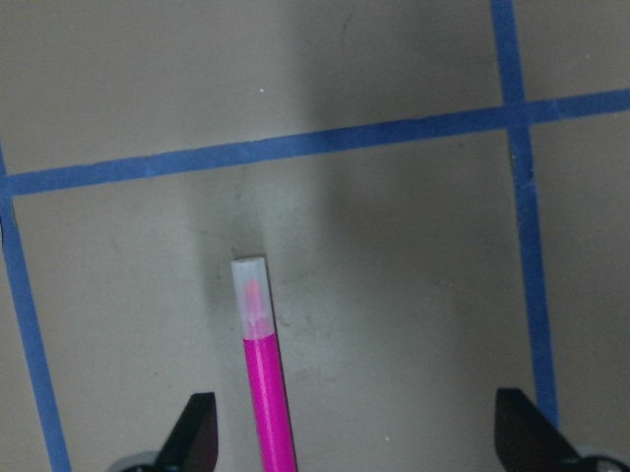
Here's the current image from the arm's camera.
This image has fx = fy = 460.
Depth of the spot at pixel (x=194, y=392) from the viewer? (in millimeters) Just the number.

223

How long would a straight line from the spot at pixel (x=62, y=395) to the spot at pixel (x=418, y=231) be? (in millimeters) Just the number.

190

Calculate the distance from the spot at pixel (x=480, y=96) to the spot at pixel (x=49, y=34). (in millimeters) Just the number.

196

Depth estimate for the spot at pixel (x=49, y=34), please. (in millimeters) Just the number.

204

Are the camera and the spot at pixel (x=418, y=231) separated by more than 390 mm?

no

